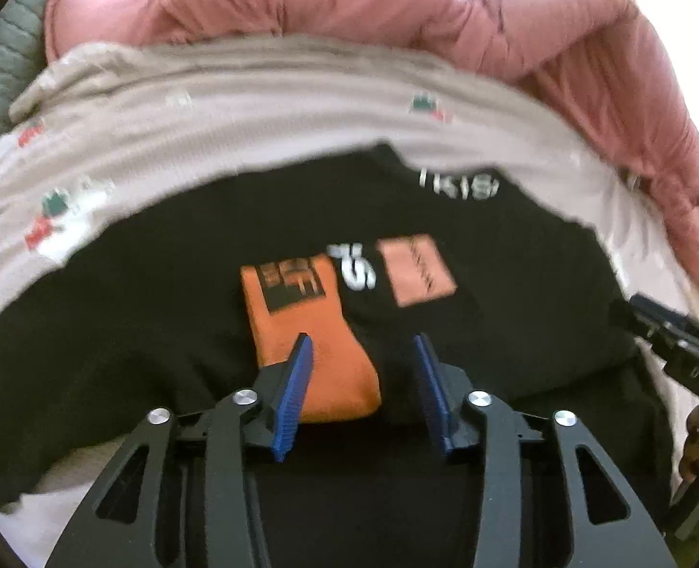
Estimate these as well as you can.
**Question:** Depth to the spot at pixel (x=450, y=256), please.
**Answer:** 0.194 metres

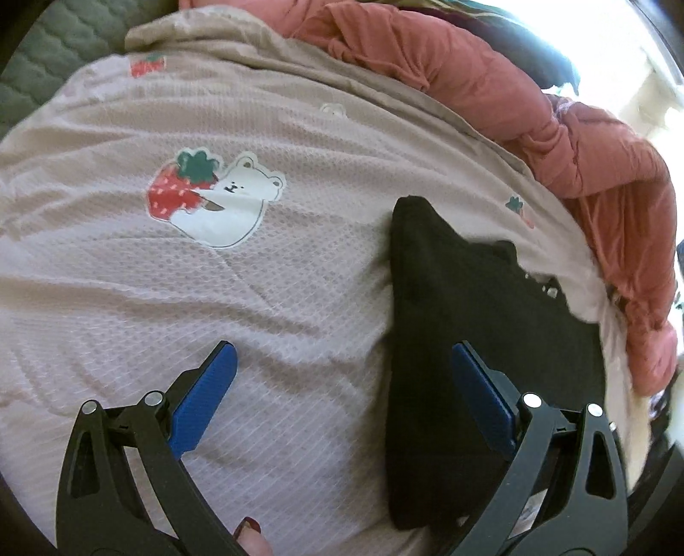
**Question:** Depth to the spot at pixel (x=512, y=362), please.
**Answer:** 0.157 metres

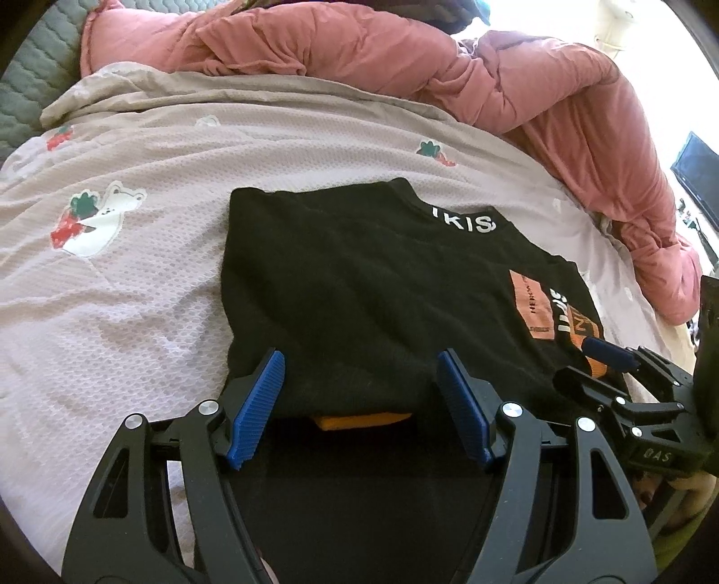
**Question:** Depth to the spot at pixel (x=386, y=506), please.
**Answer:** 0.096 metres

